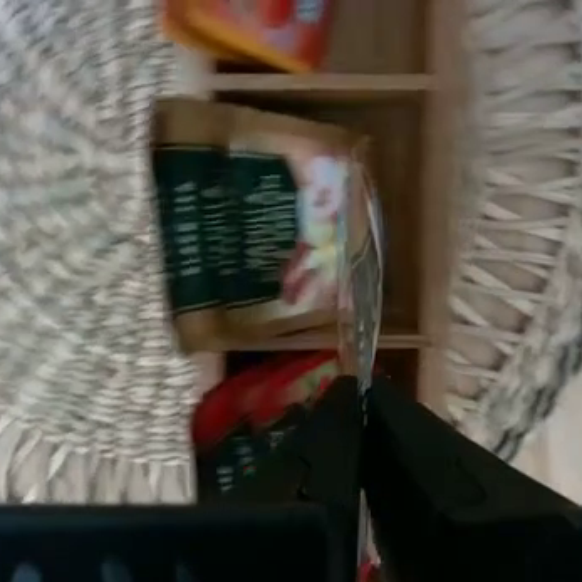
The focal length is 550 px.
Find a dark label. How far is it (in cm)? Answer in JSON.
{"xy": [264, 181], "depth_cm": 15.8}
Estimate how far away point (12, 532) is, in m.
0.04
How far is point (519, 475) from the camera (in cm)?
6.6
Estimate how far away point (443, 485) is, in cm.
6.4
